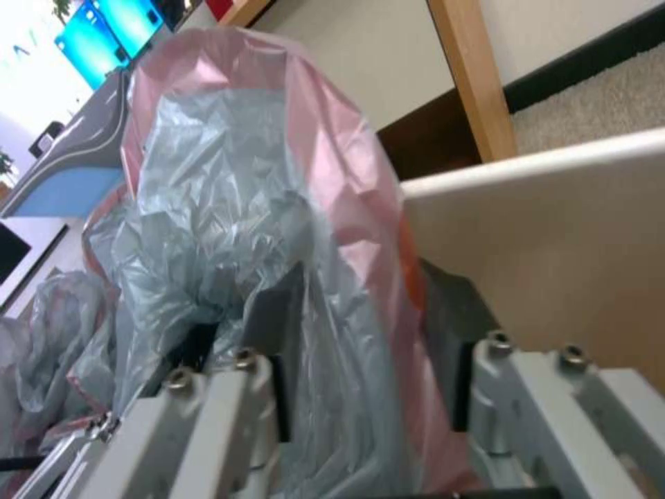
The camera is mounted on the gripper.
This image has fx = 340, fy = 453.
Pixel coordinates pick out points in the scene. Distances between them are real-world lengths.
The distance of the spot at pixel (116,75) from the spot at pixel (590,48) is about 555 cm.
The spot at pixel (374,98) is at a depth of 39 cm.
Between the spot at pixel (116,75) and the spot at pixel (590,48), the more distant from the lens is the spot at pixel (116,75).
